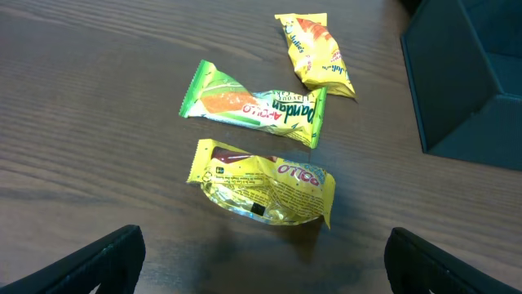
- TCP to the crinkled yellow snack packet at (265, 184) along tool axis: 8.8 centimeters.
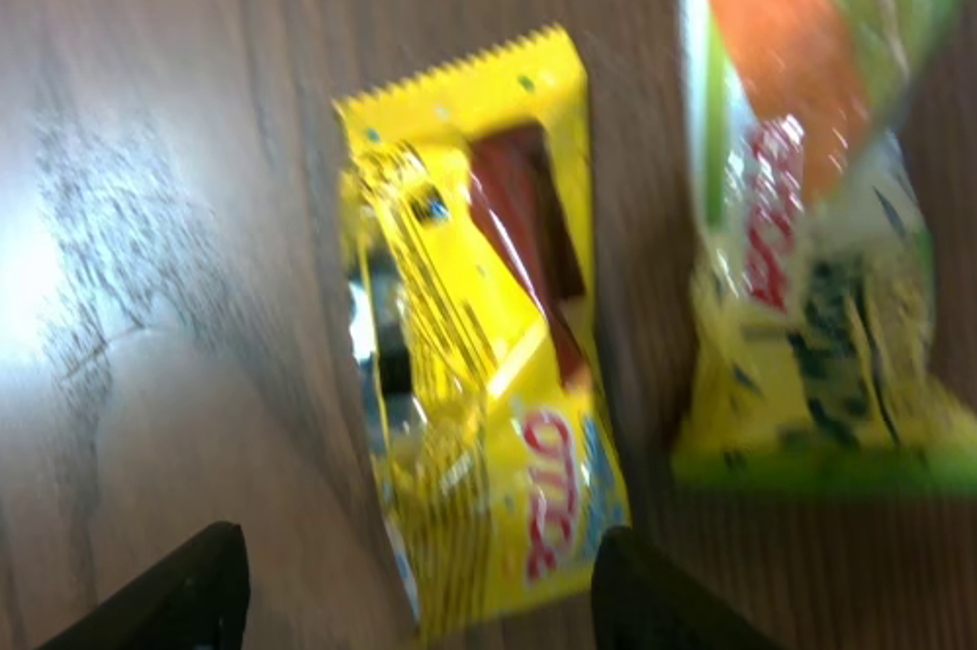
- TCP to the yellow foil packet at (470, 335) along tool axis: 3.3 centimeters.
